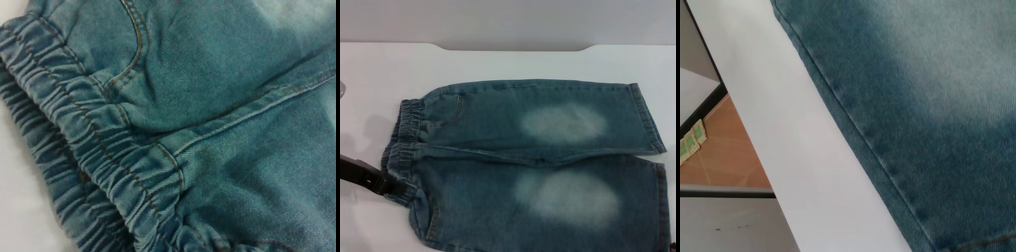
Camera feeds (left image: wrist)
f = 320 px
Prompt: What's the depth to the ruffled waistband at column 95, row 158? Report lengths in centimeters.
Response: Roughly 19.0 centimeters from the viewpoint.

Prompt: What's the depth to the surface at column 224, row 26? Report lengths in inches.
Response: 10.8 inches, roughly.

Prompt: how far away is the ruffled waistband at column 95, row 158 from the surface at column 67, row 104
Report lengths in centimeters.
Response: Just about 3.6 centimeters.

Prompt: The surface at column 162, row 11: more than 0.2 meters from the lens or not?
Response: Yep

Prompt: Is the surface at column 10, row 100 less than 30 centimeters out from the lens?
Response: Yep

